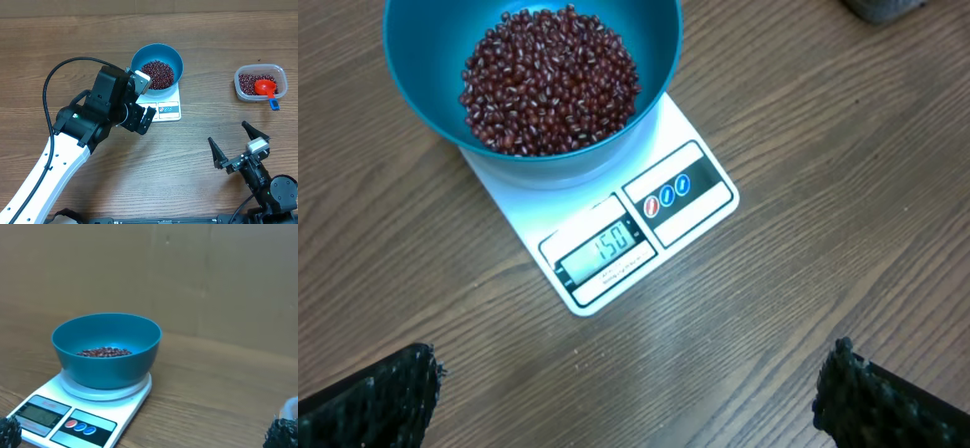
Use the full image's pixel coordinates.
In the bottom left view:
Q: I need to center on the scale @ (81, 426). Shift left or right? Answer in JSON.
A: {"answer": "left"}
Q: how far is the bowl @ (106, 347) off the gripper centerline, left or right (m)? Answer in JSON. Use signs: + is left.
A: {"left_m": 0.074}
Q: How far ahead of your fingertips is the scale @ (81, 426), counting only the way the gripper faces (m)? Answer in JSON.
A: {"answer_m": 0.180}
